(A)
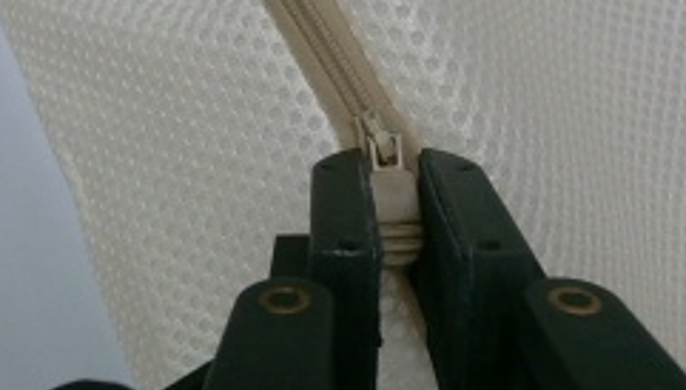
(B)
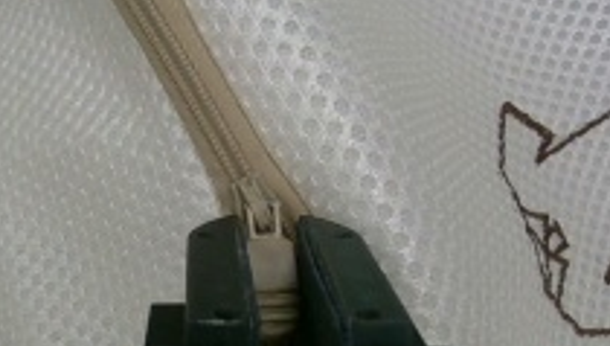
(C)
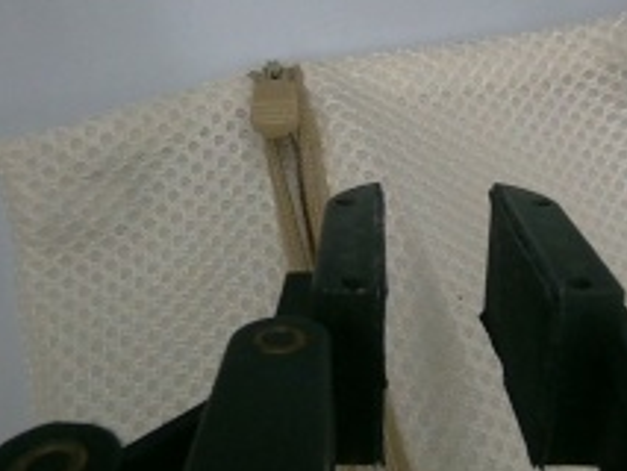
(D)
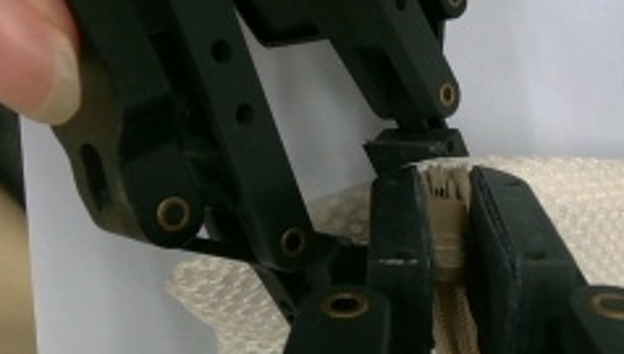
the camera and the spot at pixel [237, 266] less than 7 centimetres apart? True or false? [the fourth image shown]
False
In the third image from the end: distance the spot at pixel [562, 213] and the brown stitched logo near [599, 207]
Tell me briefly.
That's roughly 0.9 centimetres.
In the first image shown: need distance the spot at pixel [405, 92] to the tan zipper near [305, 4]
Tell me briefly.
I get 2.1 centimetres.
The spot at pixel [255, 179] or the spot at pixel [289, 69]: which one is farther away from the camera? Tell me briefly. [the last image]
The spot at pixel [289, 69] is farther.
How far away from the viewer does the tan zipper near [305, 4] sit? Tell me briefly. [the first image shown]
9.8 centimetres or so.
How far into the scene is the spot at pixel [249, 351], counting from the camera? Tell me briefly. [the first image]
Its depth is about 6.1 centimetres.
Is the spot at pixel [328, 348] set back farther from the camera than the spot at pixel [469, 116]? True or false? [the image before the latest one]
False
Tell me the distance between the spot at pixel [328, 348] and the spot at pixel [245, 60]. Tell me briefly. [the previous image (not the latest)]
11.4 centimetres or so.
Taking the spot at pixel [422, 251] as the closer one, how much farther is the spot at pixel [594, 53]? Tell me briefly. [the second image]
The spot at pixel [594, 53] is farther by 5.9 centimetres.
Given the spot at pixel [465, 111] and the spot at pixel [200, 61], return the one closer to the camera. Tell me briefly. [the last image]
The spot at pixel [200, 61], it seems.
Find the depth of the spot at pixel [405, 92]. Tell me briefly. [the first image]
About 9.9 centimetres.
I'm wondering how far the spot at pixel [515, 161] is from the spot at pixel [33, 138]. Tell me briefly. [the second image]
Around 12.0 centimetres.
